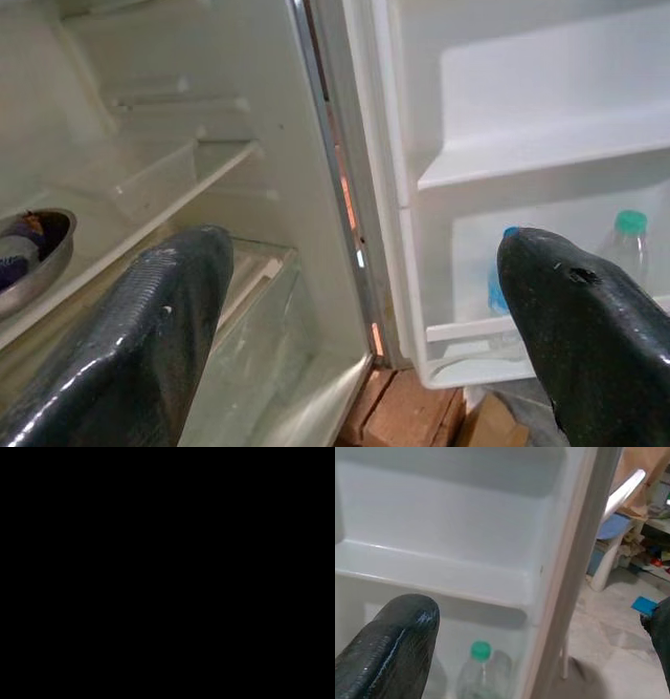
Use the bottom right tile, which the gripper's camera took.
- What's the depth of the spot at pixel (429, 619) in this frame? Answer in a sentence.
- I'd estimate 90 mm.
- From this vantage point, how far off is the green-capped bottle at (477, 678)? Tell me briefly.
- Estimated at 515 mm.
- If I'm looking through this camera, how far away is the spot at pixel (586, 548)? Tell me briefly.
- Around 382 mm.
